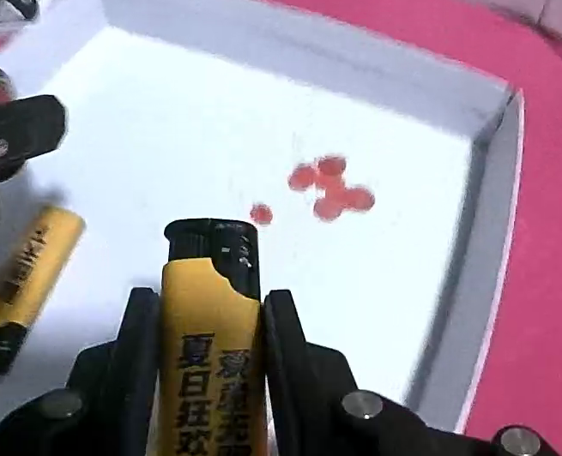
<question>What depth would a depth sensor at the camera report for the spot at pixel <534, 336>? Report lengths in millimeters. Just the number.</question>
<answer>212</answer>
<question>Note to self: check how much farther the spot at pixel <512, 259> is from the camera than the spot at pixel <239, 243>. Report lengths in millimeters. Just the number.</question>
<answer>105</answer>
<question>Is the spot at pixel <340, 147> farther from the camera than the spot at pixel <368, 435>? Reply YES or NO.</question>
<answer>YES</answer>
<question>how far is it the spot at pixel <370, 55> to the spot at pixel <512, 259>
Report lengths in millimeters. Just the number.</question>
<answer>124</answer>
